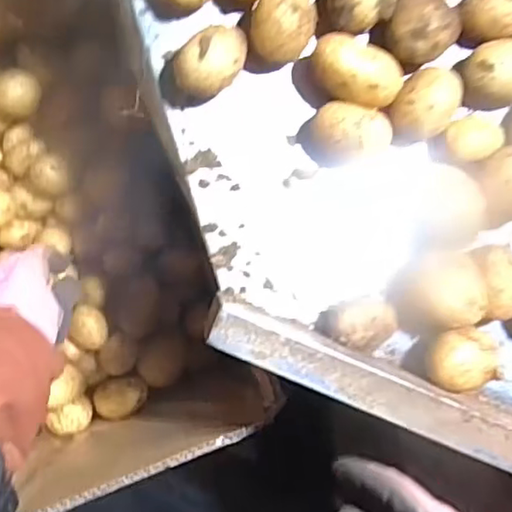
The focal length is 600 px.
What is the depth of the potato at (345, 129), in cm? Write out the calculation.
Edge pixels: (297, 135), (392, 135)
Real span ≈ 6.2 cm
Span in pixels = 392 - 297 = 95 px
Distance = focal length · real span / span in pixels = 600 · 6.2 / 95 = 39.2 cm
